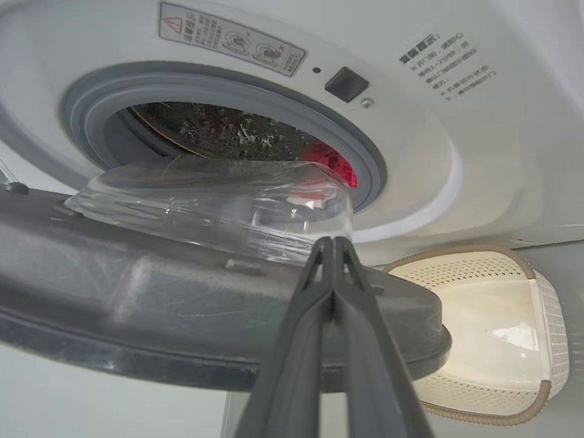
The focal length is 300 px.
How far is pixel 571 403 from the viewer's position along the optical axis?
12.74 inches

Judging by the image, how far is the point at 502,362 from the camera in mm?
386

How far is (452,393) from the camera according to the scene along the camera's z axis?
43.3 cm

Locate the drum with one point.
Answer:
(205, 128)

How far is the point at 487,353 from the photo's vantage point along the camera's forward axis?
1.338ft

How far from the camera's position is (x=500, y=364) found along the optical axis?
0.389 m

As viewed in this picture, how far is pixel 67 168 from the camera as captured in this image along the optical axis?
35.4 centimetres

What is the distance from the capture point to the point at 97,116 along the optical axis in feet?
0.842
